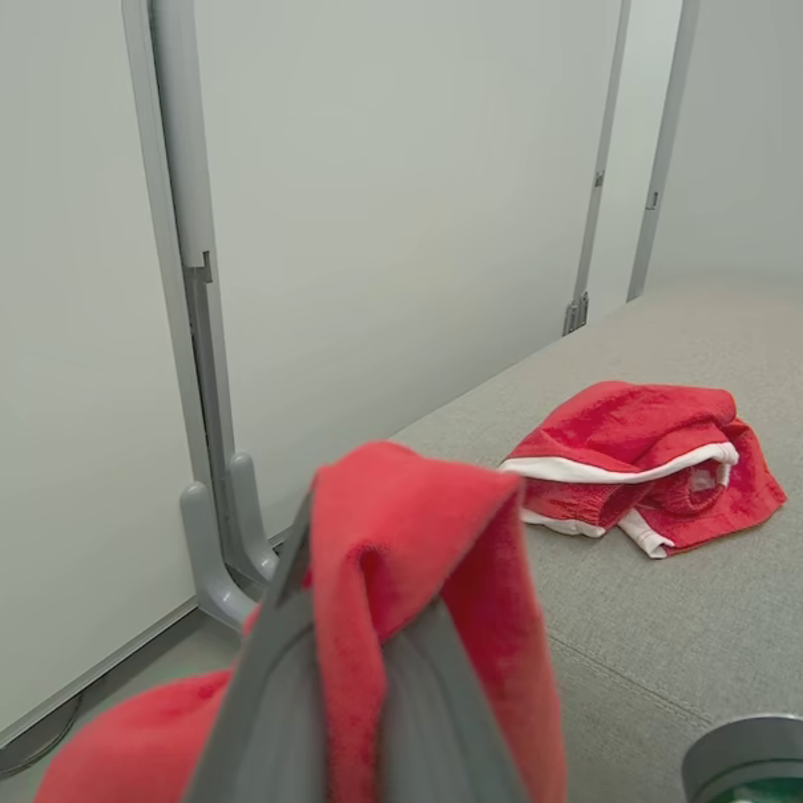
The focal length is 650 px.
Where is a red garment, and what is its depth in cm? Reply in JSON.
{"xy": [637, 460], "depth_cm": 49.0}
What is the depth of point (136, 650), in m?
0.790
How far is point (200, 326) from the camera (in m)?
0.718
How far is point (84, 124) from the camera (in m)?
0.547
